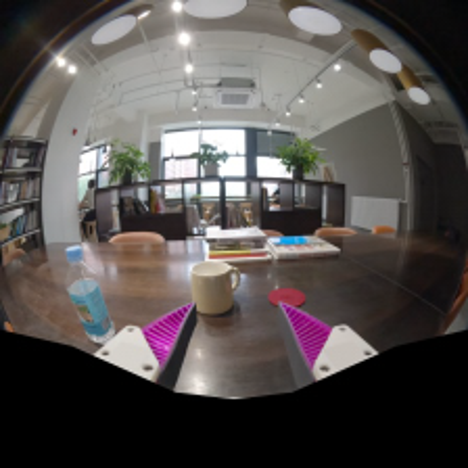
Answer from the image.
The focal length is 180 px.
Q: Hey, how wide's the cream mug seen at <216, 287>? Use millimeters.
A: ~88 millimetres
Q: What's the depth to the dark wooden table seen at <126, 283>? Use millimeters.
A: ~458 millimetres
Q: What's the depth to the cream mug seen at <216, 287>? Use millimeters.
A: ~335 millimetres
